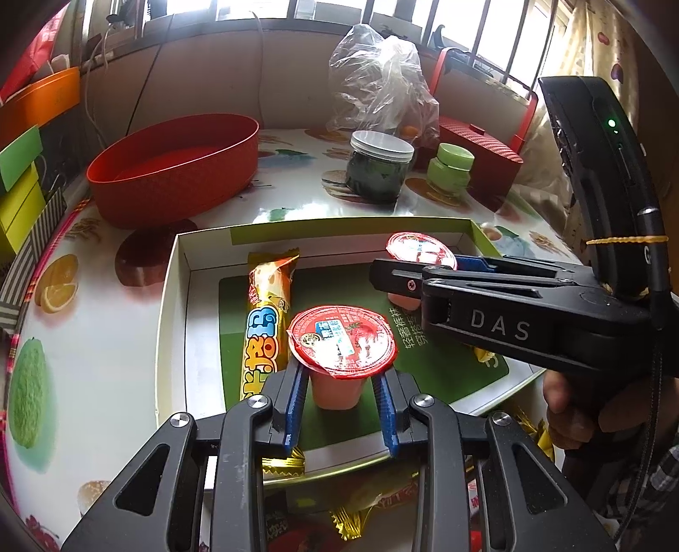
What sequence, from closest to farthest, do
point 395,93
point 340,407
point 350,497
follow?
point 350,497 → point 340,407 → point 395,93

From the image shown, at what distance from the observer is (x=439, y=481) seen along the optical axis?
0.045 meters

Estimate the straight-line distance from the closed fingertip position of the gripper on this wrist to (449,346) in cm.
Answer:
8.4

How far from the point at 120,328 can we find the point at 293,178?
23.3cm

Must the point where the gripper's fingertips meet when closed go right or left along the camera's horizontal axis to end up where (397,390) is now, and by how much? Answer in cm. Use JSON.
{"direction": "right", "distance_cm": 2.1}

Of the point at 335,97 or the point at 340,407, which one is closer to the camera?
the point at 340,407

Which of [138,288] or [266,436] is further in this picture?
[138,288]

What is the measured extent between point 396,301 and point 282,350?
0.087 meters

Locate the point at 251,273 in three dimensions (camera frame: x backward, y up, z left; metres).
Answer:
(-0.154, 0.007, 0.053)

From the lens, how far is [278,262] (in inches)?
6.31

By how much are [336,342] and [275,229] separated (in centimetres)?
9.6

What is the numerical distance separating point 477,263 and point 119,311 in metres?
0.245

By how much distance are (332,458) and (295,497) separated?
1.12 inches

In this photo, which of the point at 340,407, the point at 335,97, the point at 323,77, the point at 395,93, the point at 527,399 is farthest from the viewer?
the point at 323,77

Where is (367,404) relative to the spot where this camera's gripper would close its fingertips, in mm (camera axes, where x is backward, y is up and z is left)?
(-2, -30, -17)

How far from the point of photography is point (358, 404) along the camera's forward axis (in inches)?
5.19

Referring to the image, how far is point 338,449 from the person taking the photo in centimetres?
11.4

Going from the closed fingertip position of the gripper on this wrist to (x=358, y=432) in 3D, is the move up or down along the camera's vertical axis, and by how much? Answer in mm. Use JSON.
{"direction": "down", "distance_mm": 42}

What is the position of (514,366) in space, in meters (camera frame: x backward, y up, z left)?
(-0.159, -0.062, -0.135)

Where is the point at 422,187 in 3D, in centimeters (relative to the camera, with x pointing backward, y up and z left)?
(-32.2, 13.3, -11.5)

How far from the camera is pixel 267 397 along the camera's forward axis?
0.079 metres

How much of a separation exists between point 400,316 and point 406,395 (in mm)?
96

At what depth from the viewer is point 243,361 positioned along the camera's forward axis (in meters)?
0.119

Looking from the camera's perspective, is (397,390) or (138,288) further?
(138,288)

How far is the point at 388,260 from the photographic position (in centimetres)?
14.3

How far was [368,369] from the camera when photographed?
0.097 metres

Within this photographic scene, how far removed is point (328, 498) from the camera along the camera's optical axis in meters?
0.097
